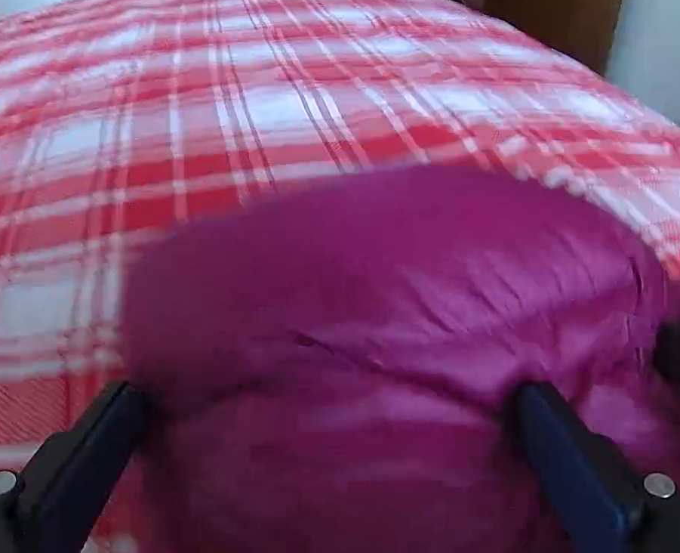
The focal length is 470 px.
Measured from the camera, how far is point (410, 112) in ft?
1.19

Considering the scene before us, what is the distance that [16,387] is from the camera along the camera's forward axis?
0.17 m

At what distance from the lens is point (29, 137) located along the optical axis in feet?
1.06

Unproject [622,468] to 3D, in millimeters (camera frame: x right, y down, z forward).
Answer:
(55, 38, 73)

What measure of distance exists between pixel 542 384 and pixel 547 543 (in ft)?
0.13

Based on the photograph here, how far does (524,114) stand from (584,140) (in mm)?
61

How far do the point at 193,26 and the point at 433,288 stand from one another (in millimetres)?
616

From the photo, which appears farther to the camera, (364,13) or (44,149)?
(364,13)

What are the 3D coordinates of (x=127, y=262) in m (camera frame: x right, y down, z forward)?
(-0.112, -0.006, 0.227)

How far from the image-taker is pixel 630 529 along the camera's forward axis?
0.06m

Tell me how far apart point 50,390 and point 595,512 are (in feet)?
0.64

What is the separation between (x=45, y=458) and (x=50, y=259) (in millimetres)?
188

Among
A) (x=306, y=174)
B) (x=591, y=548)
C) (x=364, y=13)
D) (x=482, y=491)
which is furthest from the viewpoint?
(x=364, y=13)

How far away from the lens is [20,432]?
15.0 cm

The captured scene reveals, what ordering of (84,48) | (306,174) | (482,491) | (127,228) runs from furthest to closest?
(84,48)
(306,174)
(127,228)
(482,491)

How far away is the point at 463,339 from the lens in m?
0.11

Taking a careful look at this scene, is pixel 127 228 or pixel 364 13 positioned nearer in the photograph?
pixel 127 228

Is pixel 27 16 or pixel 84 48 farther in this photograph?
pixel 27 16

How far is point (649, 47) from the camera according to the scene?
152.5 centimetres

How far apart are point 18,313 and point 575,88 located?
0.55 metres

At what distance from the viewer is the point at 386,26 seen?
56.6cm

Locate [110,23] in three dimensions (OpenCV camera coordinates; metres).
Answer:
(-0.373, -0.407, 0.609)

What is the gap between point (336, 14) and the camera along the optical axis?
0.60 metres
